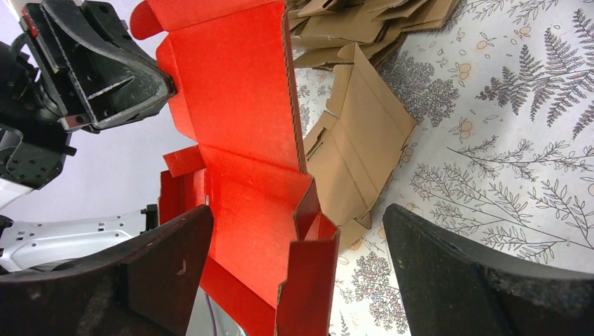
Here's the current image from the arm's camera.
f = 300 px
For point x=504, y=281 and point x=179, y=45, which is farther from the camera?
point x=179, y=45

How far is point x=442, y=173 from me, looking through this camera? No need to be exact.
around 289 mm

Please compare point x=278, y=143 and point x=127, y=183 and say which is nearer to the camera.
point x=278, y=143

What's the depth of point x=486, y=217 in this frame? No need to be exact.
around 252 mm

